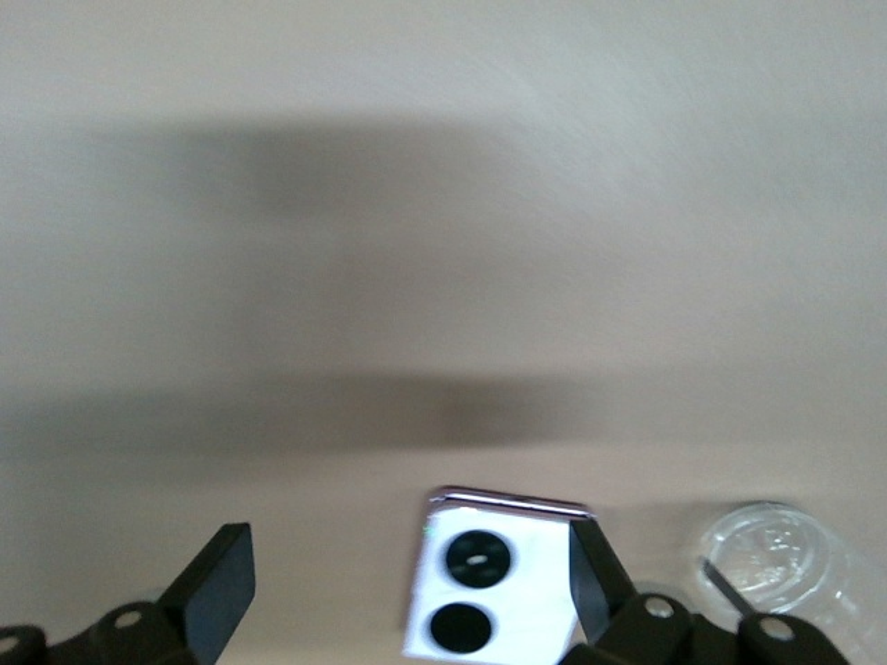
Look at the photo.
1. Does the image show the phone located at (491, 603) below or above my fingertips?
Below.
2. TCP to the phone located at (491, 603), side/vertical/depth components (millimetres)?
Right 32mm, down 70mm, forward 69mm.
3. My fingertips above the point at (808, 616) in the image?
Yes.
